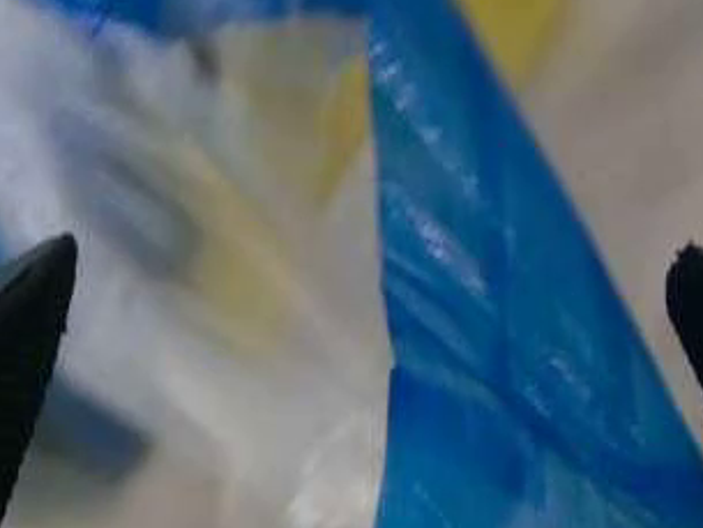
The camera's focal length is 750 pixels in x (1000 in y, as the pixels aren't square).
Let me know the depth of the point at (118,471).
Depth: 234 millimeters.
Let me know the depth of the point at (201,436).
Depth: 244 millimeters.
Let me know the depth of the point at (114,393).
Depth: 228 millimeters.
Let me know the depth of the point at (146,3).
Depth: 205 millimeters.
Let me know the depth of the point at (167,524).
Depth: 246 millimeters.
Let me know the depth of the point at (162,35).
Depth: 210 millimeters.
